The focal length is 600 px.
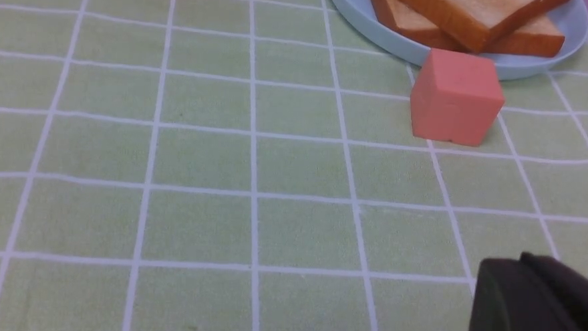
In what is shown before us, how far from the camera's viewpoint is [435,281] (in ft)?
0.863

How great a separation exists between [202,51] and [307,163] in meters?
0.095

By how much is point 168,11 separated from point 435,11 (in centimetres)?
15.9

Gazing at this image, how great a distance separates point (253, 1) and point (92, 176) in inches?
6.71

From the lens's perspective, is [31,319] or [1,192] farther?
[1,192]

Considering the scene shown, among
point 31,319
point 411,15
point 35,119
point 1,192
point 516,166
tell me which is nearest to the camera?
point 31,319

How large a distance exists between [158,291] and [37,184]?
73 millimetres

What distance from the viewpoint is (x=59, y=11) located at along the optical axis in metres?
0.336

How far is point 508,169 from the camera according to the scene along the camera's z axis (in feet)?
1.052

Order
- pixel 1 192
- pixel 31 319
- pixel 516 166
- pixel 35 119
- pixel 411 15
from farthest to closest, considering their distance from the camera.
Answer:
pixel 411 15, pixel 516 166, pixel 35 119, pixel 1 192, pixel 31 319

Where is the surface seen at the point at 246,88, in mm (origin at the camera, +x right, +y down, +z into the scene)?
(-25, -41, 323)

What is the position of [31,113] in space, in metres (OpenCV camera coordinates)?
(-0.123, -0.025, 0.282)

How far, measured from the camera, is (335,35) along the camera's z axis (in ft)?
1.219

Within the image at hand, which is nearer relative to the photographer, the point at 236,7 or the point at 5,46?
the point at 5,46

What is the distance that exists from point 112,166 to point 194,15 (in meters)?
0.127

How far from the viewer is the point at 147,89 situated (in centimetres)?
30.8

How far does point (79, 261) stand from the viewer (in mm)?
236

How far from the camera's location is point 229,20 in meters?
0.361

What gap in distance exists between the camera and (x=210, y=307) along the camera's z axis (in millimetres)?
234

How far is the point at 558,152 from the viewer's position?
33.8 centimetres

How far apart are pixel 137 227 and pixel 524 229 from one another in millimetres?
181

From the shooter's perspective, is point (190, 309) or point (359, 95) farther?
point (359, 95)

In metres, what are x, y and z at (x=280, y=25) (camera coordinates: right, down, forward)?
(-0.008, -0.086, 0.368)
